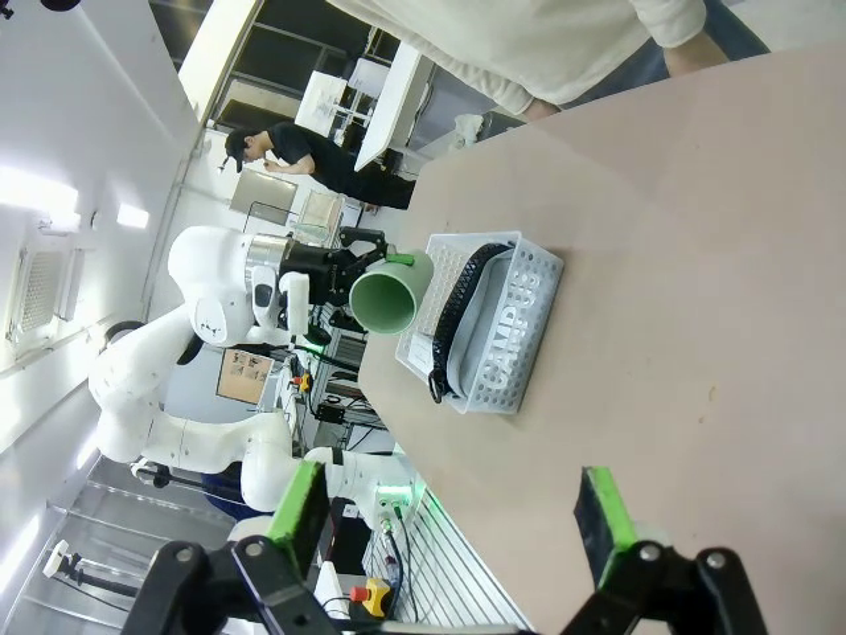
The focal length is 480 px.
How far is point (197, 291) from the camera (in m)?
0.63
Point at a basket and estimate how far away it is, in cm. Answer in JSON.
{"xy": [524, 304], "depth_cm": 54.1}
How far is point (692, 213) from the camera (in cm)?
37.6
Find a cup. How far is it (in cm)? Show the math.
Location: (386, 296)
Edge pixels: (370, 331), (404, 255)
Span in the image = √((404 - 370)² + (331 - 255)²) = 83 px
Real span ≈ 11.2 cm
Distance from the camera = focal length × real span / span in the image = 480 × 11.2 / 83 = 64.8 cm
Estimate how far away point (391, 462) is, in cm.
109.8
